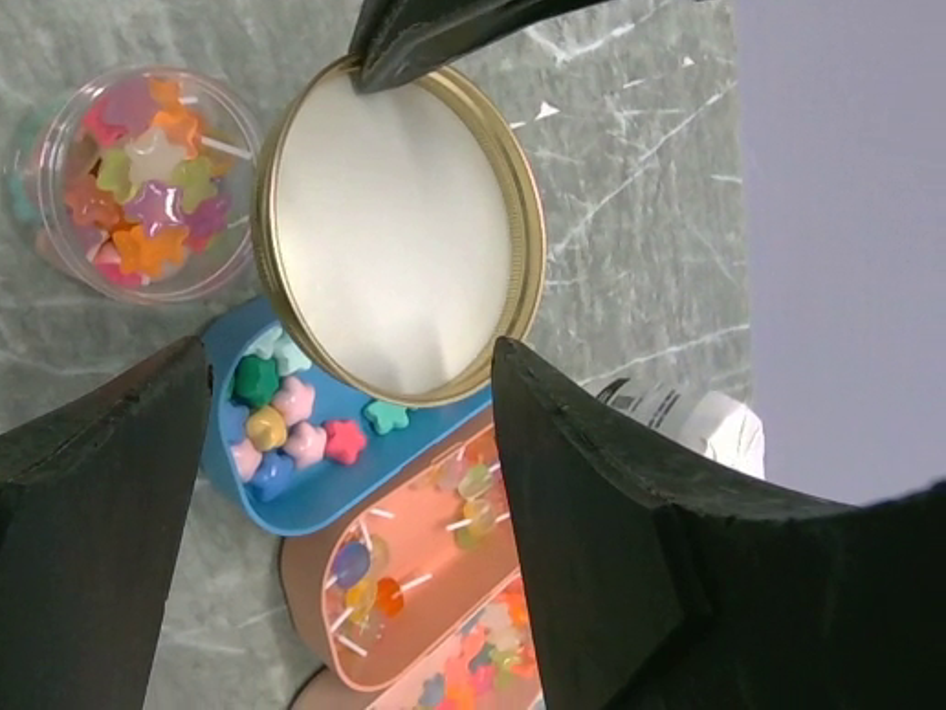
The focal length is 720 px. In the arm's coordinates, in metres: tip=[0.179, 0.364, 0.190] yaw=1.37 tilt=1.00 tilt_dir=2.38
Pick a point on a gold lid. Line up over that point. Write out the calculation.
Gold lid: pixel (446, 85)
Going straight down, the gripper lands at: (323, 349)
Offset right in the image ≈ 0.046 m
Offset up in the image ≈ 0.061 m
Image right, in the arm's axes = (cos(yaw), sin(yaw)) = (cos(1.37), sin(1.37)) = (0.199, 0.980)
Image up, in the arm's axes = (-sin(yaw), cos(yaw)) = (-0.980, 0.199)
Move = offset right * image right + offset up * image up = 0.046 * (0.199, 0.980) + 0.061 * (-0.980, 0.199) = (-0.051, 0.057) m
Goal = tip + move = (0.179, 0.364) + (-0.051, 0.057) = (0.128, 0.421) m
Distance to move = sqrt((-0.051)^2 + 0.057^2) = 0.076 m
Already lined up (within 0.02 m)? 0.076 >= 0.02, so no
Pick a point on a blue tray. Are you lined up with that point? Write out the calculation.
Blue tray: pixel (325, 490)
Going straight down, the gripper lands at: (323, 349)
Offset right in the image ≈ 0.106 m
Offset up in the image ≈ -0.105 m
Image right, in the arm's axes = (cos(yaw), sin(yaw)) = (cos(1.37), sin(1.37)) = (0.199, 0.980)
Image up, in the arm's axes = (-sin(yaw), cos(yaw)) = (-0.980, 0.199)
Move = offset right * image right + offset up * image up = 0.106 * (0.199, 0.980) + (-0.105) * (-0.980, 0.199) = (0.124, 0.083) m
Goal = tip + move = (0.179, 0.364) + (0.124, 0.083) = (0.303, 0.447) m
Distance to move = sqrt(0.124^2 + 0.083^2) = 0.149 m
Lined up (within 0.02 m)? 0.149 >= 0.02, so no
